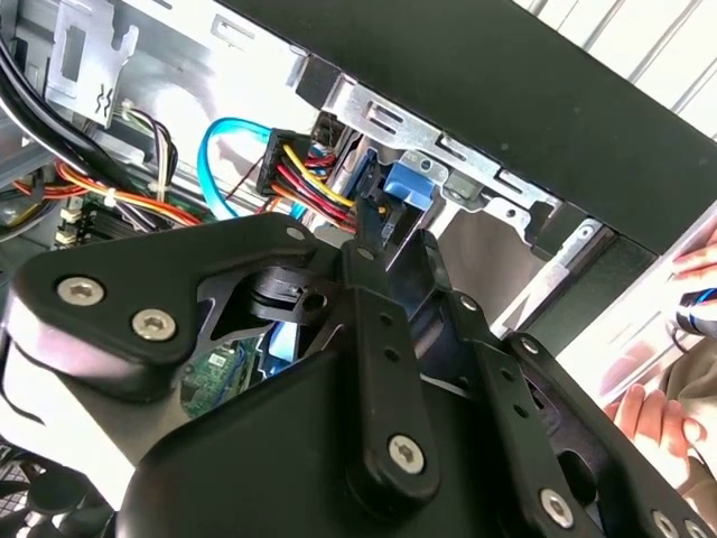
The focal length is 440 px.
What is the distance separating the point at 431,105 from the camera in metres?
0.123

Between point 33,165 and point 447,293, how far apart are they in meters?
0.243

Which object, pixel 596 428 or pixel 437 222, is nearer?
pixel 596 428

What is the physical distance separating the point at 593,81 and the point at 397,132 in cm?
5.5

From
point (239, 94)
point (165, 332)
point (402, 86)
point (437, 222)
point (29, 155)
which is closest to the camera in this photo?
point (165, 332)

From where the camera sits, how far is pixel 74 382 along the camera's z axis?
0.065 metres

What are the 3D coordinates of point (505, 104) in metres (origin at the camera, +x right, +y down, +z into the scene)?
(0.041, -0.045, 0.122)

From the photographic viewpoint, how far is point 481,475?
77 millimetres

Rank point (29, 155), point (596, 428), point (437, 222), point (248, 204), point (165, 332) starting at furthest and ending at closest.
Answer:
1. point (248, 204)
2. point (29, 155)
3. point (437, 222)
4. point (596, 428)
5. point (165, 332)

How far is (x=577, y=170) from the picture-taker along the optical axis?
13.2 centimetres

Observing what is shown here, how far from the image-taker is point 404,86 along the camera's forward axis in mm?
121

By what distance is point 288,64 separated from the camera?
123mm

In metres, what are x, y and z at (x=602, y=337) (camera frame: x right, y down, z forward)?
(0.217, 0.063, 0.391)

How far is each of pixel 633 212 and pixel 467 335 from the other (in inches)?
2.87

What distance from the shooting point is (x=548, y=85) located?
12.0 centimetres

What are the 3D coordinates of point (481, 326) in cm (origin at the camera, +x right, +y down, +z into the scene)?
(3.3, 1.6, 11.9)

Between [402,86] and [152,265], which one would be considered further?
[402,86]

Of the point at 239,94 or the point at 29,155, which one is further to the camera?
the point at 239,94

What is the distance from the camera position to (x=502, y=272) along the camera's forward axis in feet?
0.732

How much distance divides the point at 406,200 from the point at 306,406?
9.5 cm

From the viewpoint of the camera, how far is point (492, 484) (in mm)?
75

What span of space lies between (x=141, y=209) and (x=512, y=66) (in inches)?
8.01

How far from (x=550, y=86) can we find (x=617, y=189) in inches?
1.57
